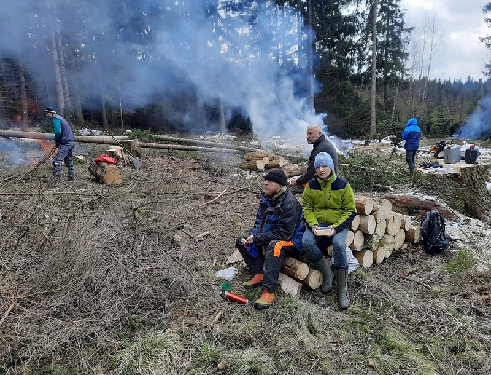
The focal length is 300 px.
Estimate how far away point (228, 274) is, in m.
3.781
